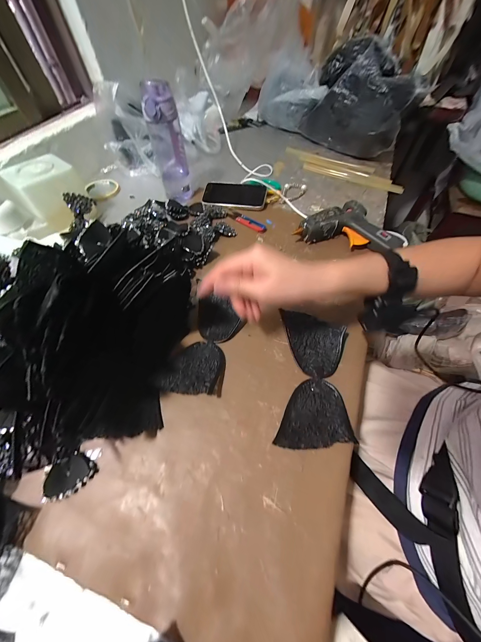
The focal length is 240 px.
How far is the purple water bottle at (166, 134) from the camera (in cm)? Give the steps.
Opposite edges: (155, 79), (179, 203)
Real size ≈ 28.5 cm
Apparent size = √((179 − 155)² + (203 − 79)²) = 126 px
Depth = focal length × real size / apparent size = 240 × 28.5 / 126 = 54.3 cm
